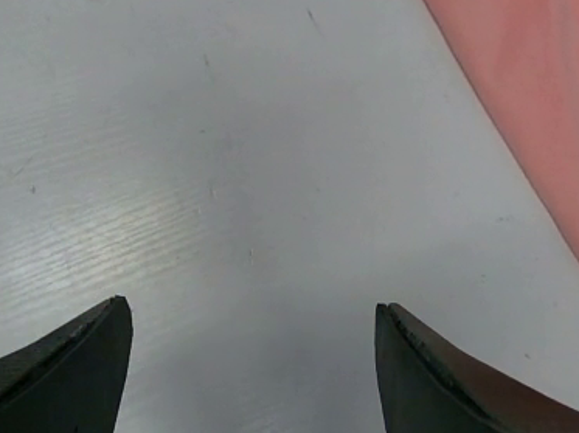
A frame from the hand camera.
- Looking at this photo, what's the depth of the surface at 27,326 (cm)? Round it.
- From the look of it, the surface at 27,326 is 29 cm from the camera.
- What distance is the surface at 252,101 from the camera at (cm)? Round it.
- From the viewpoint of this photo, the surface at 252,101 is 33 cm away.
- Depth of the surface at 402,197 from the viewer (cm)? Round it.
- From where the picture was taken, the surface at 402,197 is about 33 cm away.
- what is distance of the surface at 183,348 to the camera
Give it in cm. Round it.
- Measured from the camera, the surface at 183,348 is 31 cm away.
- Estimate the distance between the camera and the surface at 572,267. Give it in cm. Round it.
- From the lens, the surface at 572,267 is about 35 cm away.
